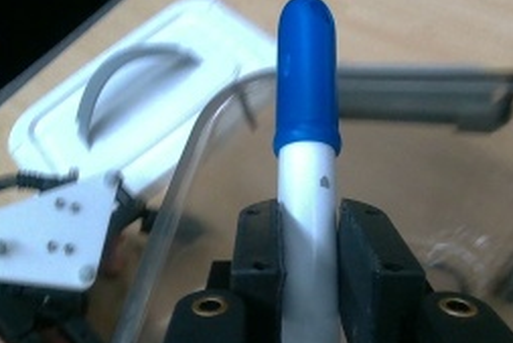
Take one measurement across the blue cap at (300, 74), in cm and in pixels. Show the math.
Actual span ≈ 1.6 cm
Edge pixels: (278, 74), (335, 74)
Apparent span = 335 - 278 = 57 px
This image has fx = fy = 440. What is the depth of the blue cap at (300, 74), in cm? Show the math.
Depth = focal length * actual span / apparent span = 440 * 1.6 / 57 = 12.4 cm
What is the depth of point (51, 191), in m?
0.200
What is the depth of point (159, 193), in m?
0.345
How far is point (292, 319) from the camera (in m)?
0.093
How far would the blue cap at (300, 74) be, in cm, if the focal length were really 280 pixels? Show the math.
Depth = focal length * actual span / apparent span = 280 * 1.6 / 57 = 7.9 cm
